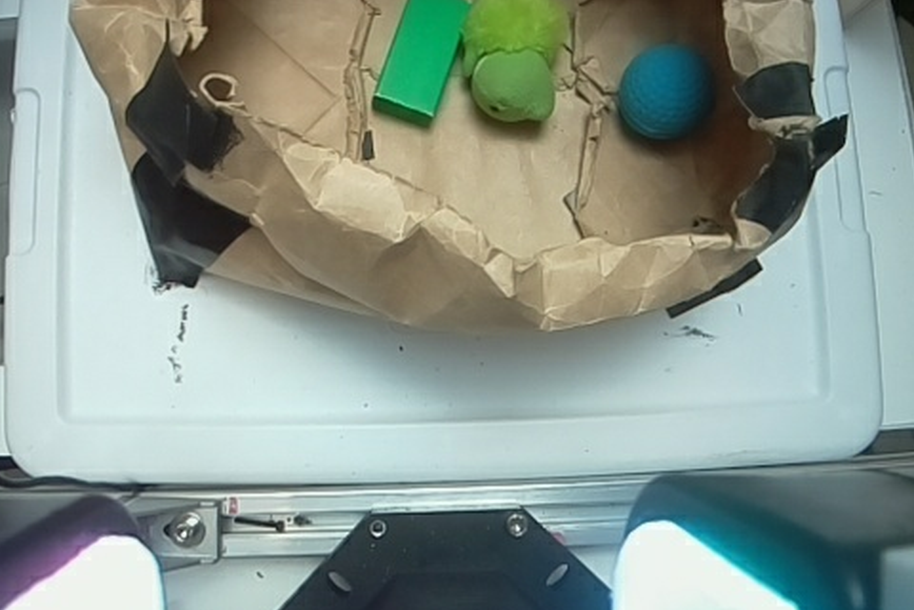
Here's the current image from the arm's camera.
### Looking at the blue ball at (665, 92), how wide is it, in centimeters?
4.0 centimeters

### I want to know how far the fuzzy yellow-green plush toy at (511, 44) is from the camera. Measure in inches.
10.7 inches

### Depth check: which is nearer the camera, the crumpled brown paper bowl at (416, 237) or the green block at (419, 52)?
the crumpled brown paper bowl

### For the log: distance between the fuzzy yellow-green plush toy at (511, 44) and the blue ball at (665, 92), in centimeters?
7.0 centimeters

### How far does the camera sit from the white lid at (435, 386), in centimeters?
29.0 centimeters

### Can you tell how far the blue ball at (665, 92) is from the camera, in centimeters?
26.5 centimeters

